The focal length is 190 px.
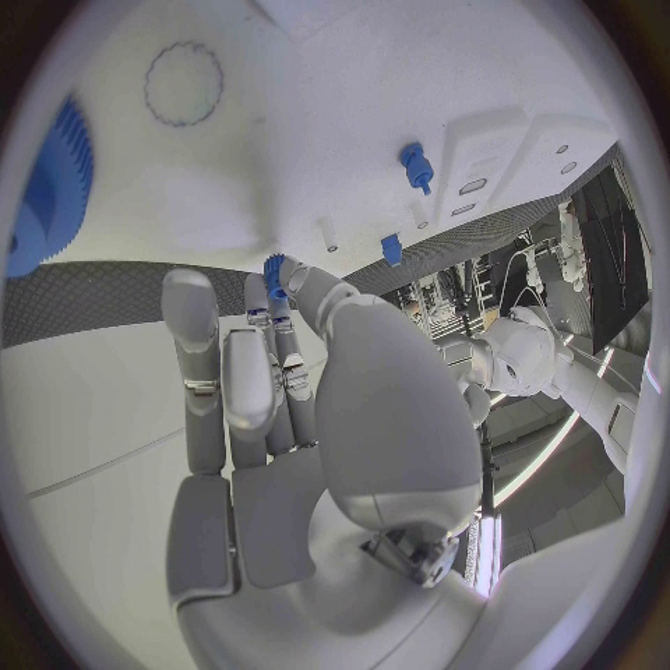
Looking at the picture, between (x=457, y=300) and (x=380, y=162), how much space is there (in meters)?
0.718

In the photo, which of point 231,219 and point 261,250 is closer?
point 231,219

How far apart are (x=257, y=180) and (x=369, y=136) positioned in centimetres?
5.5

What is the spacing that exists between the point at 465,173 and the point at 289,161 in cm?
11.9

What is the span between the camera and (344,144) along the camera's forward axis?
70 millimetres

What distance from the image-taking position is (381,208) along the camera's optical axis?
0.437ft

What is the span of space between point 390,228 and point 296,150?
129 mm

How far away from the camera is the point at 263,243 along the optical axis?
5.08 inches

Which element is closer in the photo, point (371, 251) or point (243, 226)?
point (243, 226)

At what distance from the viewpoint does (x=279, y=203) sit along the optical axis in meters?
0.096

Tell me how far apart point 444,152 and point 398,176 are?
0.105ft

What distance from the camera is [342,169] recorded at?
3.36 inches

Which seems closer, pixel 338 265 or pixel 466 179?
pixel 466 179

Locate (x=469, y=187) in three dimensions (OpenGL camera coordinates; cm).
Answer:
(11.3, 9.4, -10.8)

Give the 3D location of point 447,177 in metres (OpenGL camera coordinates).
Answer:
(0.083, 0.088, -0.099)

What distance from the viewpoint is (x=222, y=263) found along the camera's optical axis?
0.132 metres

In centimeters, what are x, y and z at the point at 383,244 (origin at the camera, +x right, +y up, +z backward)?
(5.9, 7.8, -19.0)

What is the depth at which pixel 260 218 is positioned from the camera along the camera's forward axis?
102 millimetres

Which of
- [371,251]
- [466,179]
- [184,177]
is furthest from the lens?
[371,251]

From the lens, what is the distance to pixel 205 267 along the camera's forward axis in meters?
0.131

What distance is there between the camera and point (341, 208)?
12.0cm

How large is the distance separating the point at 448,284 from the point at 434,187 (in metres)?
0.642

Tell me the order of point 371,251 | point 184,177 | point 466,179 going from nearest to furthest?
point 184,177 < point 466,179 < point 371,251
